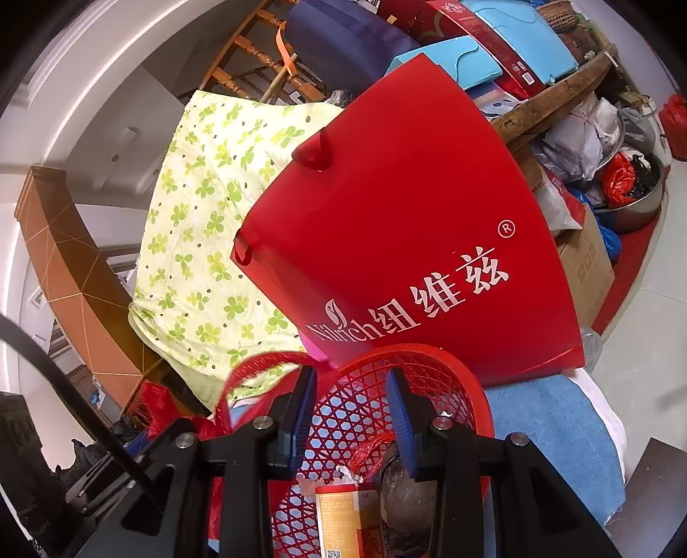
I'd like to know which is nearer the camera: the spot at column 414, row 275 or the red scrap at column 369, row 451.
the spot at column 414, row 275

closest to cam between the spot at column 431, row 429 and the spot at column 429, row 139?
the spot at column 431, row 429

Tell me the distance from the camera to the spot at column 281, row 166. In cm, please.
62.0 centimetres

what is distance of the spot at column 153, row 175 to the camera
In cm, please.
250.4 centimetres

